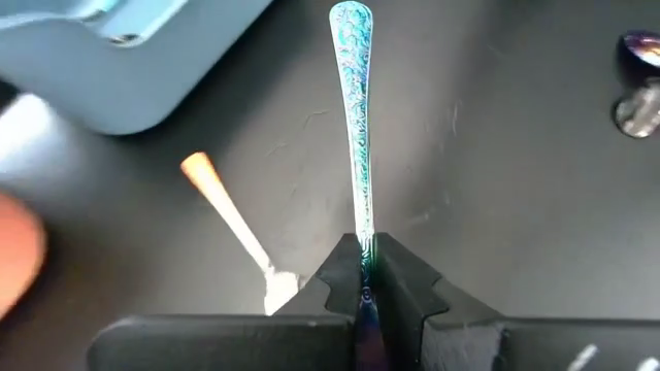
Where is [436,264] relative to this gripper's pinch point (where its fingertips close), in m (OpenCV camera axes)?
(0.058, 0.030, 0.108)

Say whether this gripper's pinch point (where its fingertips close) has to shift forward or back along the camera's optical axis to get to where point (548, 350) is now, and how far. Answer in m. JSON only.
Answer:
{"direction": "back", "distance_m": 0.074}

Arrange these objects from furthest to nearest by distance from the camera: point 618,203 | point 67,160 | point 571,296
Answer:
point 67,160
point 618,203
point 571,296

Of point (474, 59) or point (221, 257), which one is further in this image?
point (474, 59)

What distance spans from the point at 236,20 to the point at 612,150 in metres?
0.31

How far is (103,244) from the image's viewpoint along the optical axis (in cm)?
22.9

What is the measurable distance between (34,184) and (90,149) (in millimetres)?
45

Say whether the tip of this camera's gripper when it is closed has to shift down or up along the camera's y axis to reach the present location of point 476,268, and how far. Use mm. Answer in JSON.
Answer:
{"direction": "down", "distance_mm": 33}

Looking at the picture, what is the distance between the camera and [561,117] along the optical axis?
25.8 cm

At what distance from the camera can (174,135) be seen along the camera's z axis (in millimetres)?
262

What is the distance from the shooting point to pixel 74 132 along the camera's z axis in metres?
0.27

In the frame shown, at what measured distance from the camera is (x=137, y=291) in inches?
8.50

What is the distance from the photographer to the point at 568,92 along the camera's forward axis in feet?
0.88

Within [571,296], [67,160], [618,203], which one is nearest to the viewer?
[571,296]

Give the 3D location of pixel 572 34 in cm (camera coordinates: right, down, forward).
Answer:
(21.2, -13.6, 29.2)

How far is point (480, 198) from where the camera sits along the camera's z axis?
234 millimetres

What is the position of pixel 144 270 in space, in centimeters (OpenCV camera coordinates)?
(-12.5, 5.5, 22.1)

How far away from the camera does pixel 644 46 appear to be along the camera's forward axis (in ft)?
0.88

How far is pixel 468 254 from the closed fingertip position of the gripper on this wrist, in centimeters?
13.8

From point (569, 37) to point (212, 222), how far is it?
336 millimetres

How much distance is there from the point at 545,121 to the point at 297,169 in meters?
0.20

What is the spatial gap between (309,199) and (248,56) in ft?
0.48

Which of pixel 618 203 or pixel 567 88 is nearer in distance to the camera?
pixel 618 203

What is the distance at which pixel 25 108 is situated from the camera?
0.28 m

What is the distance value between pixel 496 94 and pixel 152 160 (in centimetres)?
27.6

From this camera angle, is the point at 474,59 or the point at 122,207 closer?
the point at 122,207

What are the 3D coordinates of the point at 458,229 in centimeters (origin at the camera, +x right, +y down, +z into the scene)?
(8.5, 2.8, 22.6)
